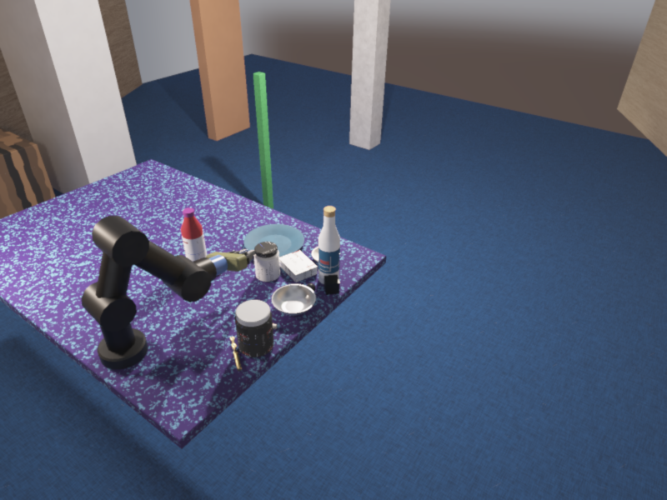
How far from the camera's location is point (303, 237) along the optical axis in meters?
1.554

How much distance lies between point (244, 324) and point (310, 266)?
0.360 metres

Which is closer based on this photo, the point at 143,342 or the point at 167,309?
the point at 143,342

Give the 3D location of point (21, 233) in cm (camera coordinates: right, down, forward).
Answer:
(-100.6, -5.2, 158.1)

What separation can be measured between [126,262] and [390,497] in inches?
51.22

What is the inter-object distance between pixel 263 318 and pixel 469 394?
1.358 m

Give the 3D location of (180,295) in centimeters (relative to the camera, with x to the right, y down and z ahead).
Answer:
(-34.6, 10.3, 111.0)

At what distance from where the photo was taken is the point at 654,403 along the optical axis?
2.109 metres

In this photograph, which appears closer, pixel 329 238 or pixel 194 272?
pixel 194 272

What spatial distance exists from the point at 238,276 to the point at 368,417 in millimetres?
967

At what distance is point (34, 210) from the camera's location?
1702 mm

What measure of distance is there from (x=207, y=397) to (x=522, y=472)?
135.6 cm

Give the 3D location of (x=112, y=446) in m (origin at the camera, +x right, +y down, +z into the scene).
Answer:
(-0.860, 0.763, 1.908)

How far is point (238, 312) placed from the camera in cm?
112.0

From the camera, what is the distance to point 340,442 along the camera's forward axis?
6.354 feet

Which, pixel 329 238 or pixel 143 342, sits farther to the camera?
pixel 329 238

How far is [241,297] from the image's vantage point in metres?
1.339

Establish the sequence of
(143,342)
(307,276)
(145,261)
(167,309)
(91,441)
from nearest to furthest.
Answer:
(145,261), (143,342), (167,309), (307,276), (91,441)

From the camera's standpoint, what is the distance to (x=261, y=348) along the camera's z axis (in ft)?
3.756

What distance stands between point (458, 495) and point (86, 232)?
5.163 ft

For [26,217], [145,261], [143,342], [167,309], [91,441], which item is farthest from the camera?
[91,441]

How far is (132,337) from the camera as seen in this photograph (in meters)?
1.132

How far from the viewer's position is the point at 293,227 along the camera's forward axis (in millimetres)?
1638
